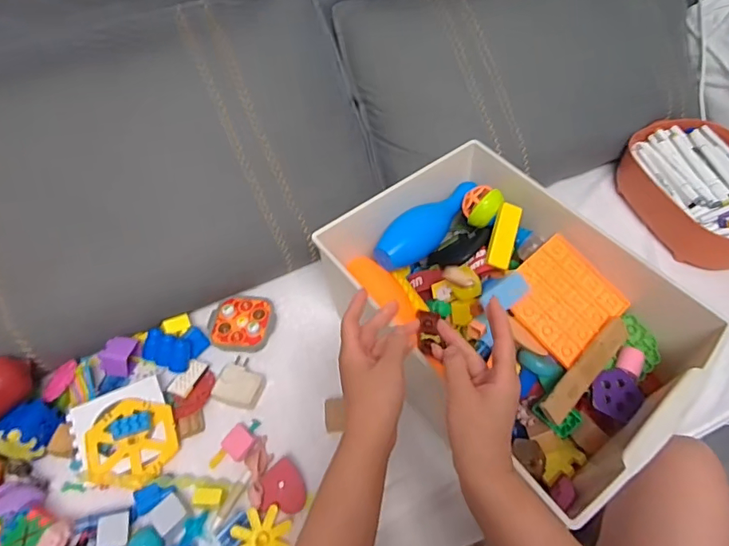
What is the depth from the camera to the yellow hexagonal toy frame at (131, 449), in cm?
56.4
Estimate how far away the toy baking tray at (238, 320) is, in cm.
67.7
